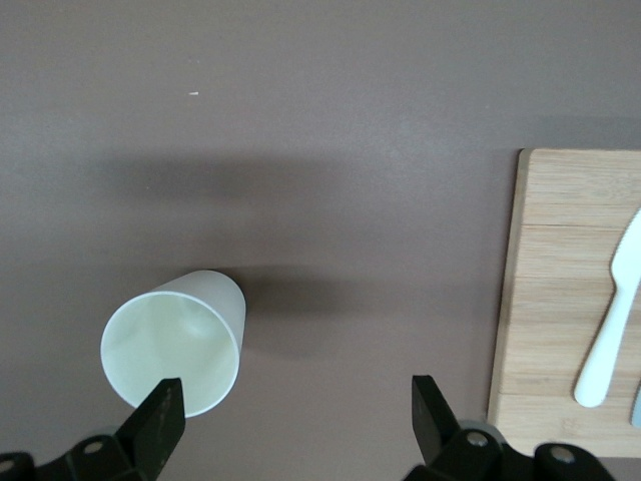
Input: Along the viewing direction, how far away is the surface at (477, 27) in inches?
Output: Estimated at 10.0 inches.
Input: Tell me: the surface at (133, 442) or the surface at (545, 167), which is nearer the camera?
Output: That's the surface at (133, 442).
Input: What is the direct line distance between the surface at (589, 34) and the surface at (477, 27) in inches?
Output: It comes to 3.0 inches.
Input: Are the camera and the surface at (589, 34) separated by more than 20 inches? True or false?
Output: False
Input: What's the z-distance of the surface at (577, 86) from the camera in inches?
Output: It's roughly 10.3 inches from the lens.
